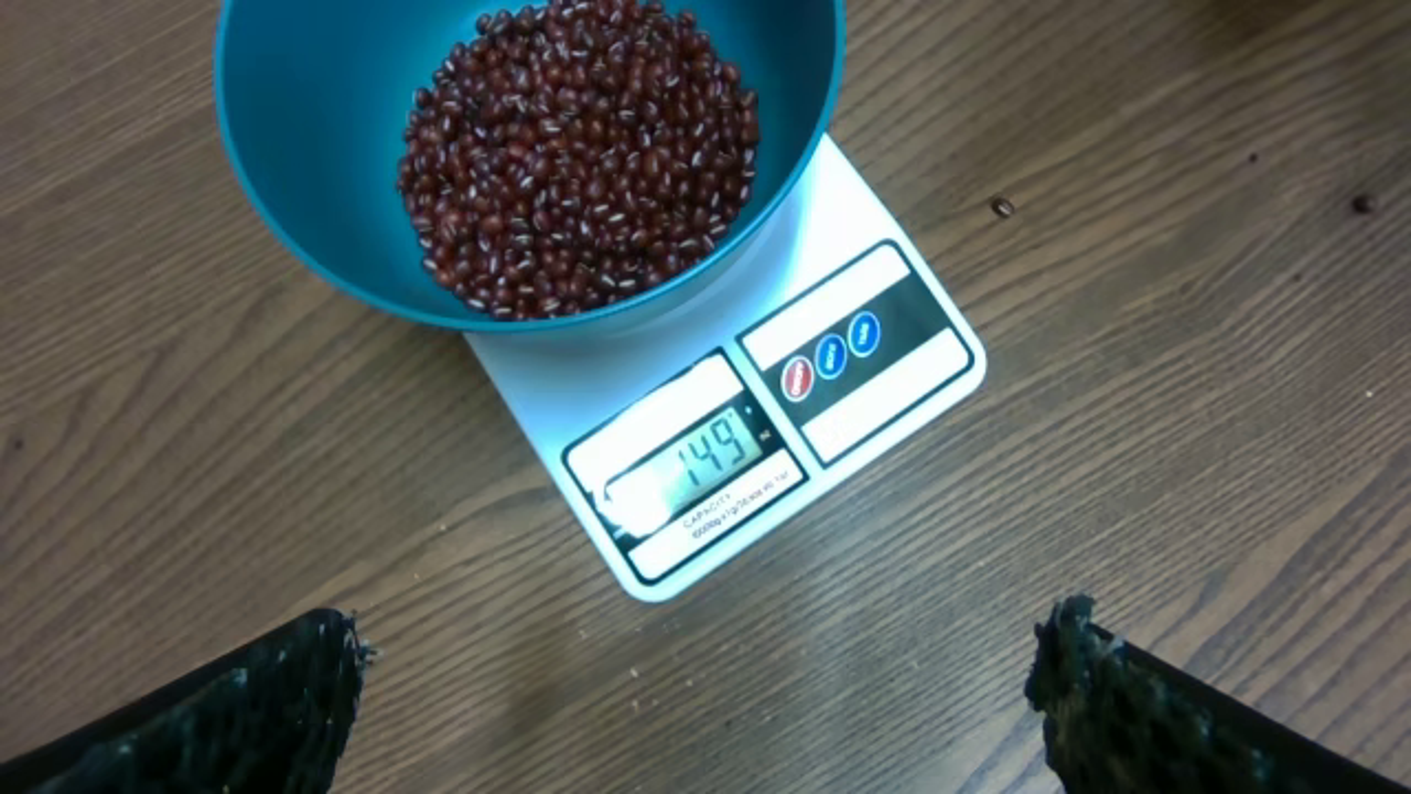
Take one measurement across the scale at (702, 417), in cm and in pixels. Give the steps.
True span ~ 15.2 cm
Edges: (552, 478), (913, 246)
Span in the image = sqrt((913 - 552)**2 + (478 - 246)**2) = 429 px
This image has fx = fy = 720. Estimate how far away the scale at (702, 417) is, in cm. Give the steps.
Depth = focal length * true span / span in the image = 720 * 15.2 / 429 = 25.5 cm
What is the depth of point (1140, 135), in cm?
28.7
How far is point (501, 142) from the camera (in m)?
0.236
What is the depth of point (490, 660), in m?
0.254
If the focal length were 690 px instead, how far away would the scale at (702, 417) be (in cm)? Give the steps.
Depth = focal length * true span / span in the image = 690 * 15.2 / 429 = 24.4 cm
